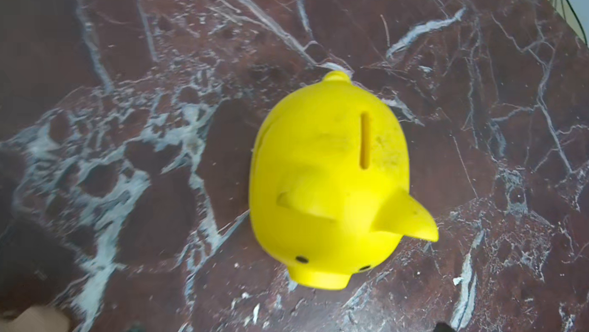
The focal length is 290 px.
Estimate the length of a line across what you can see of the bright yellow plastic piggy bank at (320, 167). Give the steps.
Real size ≈ 10.1 cm
Opposite edges: (285, 98), (372, 267)
Apparent size = sqrt((372 - 285)^2 + (267 - 98)^2) = 190 px
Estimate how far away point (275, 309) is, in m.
0.216
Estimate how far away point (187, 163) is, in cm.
22.2
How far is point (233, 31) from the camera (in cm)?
25.3
